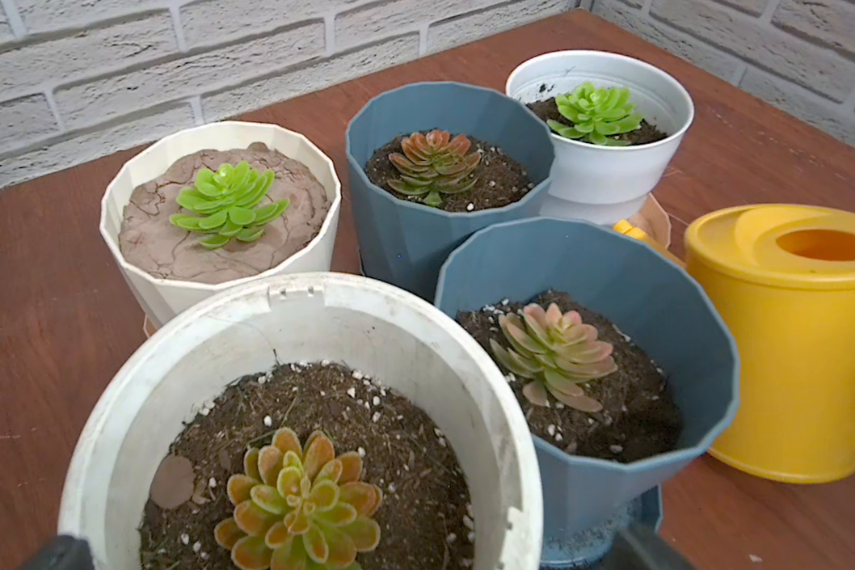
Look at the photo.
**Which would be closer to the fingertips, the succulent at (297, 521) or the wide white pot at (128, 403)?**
The succulent

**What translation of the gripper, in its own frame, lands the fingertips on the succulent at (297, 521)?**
0.021 m left, 0.092 m down, 0.076 m forward

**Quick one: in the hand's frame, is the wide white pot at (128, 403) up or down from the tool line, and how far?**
0.064 m down

